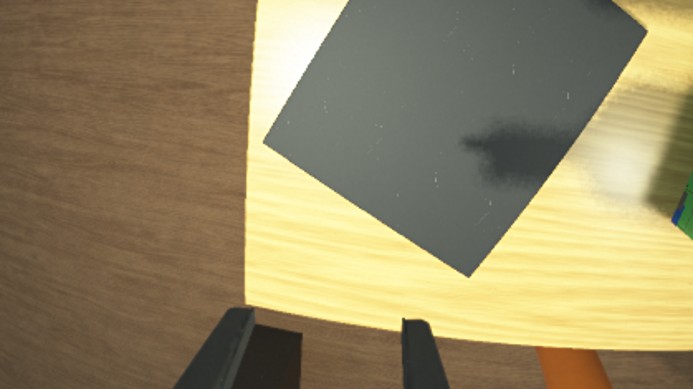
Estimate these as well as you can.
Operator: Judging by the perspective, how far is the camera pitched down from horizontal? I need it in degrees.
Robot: 69 degrees
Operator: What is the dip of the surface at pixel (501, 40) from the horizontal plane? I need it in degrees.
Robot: 0 degrees
